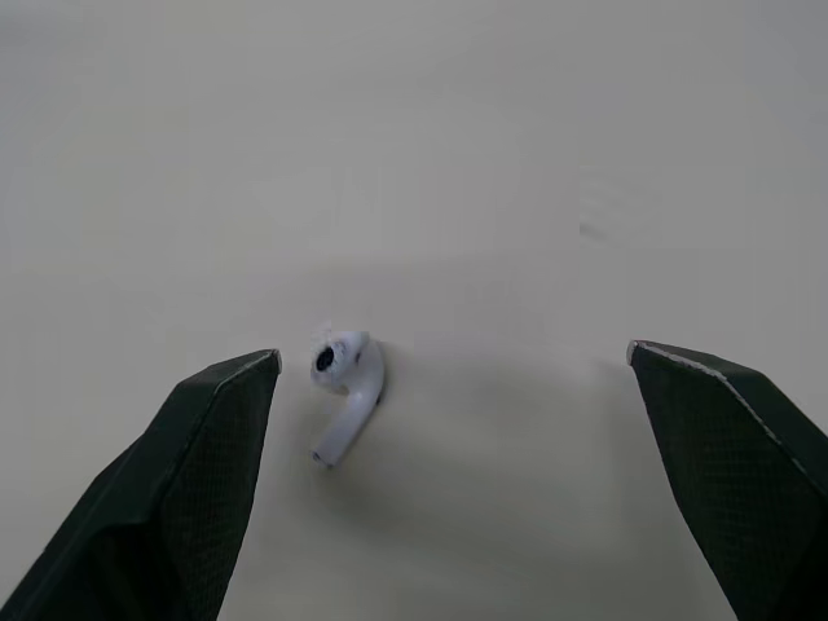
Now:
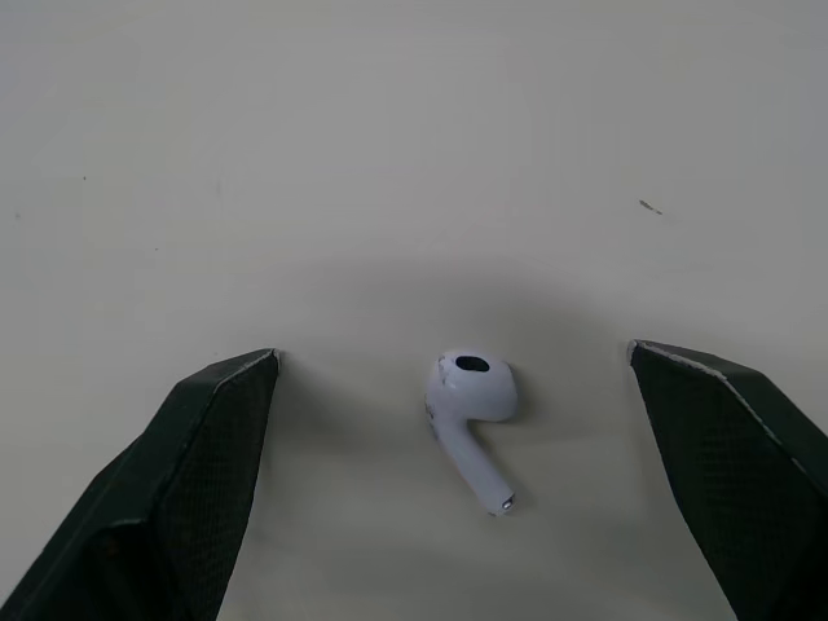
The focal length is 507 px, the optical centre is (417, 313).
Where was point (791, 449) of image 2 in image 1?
on the gripper
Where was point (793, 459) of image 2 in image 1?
on the gripper
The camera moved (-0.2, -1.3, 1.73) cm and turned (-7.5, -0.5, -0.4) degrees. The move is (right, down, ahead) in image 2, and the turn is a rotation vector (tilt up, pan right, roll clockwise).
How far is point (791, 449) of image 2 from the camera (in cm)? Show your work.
In image 1: it moves with the camera, so can't triangulate
Estimated depth ≈ 6.1 cm
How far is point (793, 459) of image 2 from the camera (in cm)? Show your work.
In image 1: it moves with the camera, so can't triangulate
Estimated depth ≈ 6.0 cm
